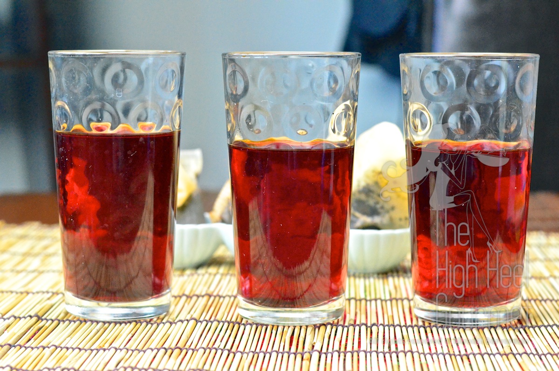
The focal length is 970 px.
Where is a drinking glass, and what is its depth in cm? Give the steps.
Location: (291, 180)
Opposite edges: (291, 52), (291, 324)
Size in the image = 324 - 52 = 272 px
Actual size ≈ 13.5 cm
Depth = focal length * actual size / size in the image = 970 * 13.5 / 272 = 48.1 cm
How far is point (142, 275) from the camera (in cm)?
50.2
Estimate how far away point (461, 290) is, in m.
0.49
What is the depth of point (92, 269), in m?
0.50
